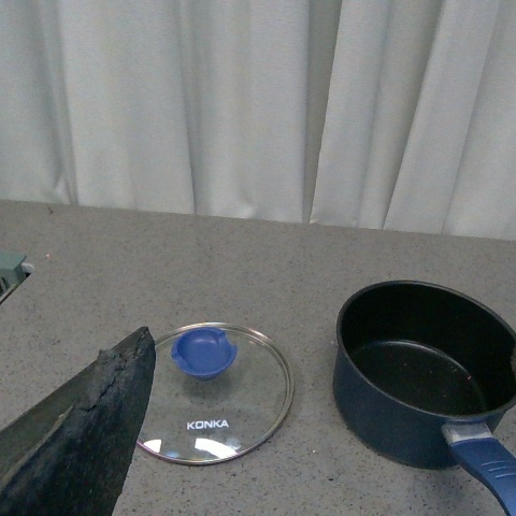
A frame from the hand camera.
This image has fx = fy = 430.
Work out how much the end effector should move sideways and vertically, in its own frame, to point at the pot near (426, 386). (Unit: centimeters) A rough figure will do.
right 13, down 26
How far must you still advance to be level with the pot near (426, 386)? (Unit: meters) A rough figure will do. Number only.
0.24
